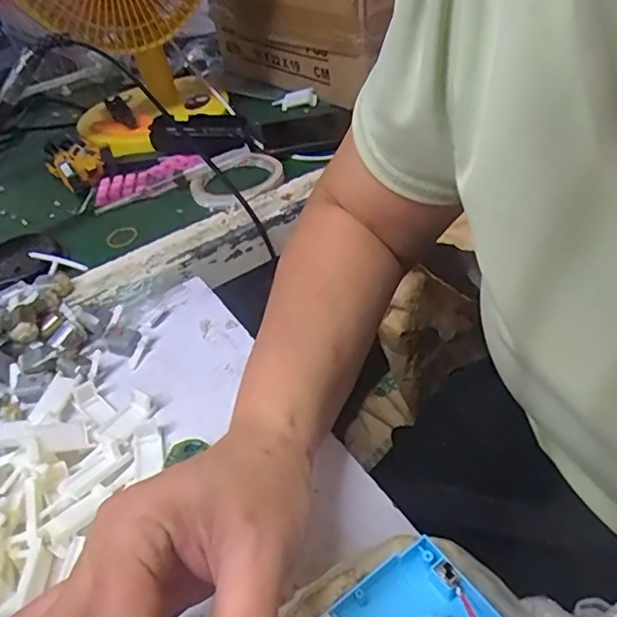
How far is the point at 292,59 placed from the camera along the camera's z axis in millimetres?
715

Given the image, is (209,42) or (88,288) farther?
(209,42)

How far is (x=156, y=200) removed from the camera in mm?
597

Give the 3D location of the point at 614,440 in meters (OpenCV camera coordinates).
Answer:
(0.128, 0.055, 0.236)

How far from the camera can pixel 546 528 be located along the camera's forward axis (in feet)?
1.115

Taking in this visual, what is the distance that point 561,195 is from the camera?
0.745ft

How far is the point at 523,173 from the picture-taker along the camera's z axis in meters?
0.245

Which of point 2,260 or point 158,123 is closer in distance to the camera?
point 2,260

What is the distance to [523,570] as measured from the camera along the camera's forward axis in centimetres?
33.5

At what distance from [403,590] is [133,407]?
217 millimetres

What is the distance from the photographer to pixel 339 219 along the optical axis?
37.1 centimetres

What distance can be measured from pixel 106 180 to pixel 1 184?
14.6 centimetres

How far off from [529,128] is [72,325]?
0.352m

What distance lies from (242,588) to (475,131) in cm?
21.5

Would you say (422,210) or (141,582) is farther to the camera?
(422,210)

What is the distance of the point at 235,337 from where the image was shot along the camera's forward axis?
1.421 feet

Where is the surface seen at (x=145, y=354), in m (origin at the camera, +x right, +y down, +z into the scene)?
(-0.124, 0.035, 0.432)

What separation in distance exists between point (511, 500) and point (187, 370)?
23.7 centimetres

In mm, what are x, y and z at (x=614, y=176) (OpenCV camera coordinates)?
(113, -48, 208)

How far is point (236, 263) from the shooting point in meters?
0.528

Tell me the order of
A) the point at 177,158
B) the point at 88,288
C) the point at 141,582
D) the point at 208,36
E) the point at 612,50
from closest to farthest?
the point at 141,582
the point at 612,50
the point at 88,288
the point at 177,158
the point at 208,36

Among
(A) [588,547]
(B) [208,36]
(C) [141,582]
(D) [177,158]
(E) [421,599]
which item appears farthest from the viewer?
(B) [208,36]

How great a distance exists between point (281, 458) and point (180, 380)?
0.646ft
